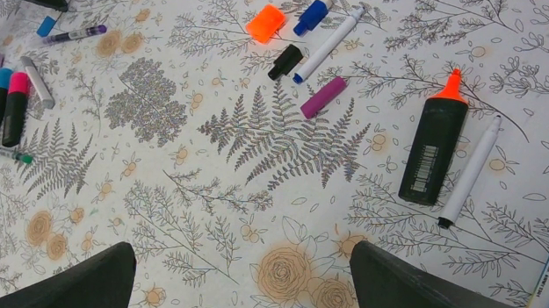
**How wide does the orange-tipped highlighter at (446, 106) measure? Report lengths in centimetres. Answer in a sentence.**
Width-wise, the orange-tipped highlighter at (446, 106) comes in at 2.6 centimeters.

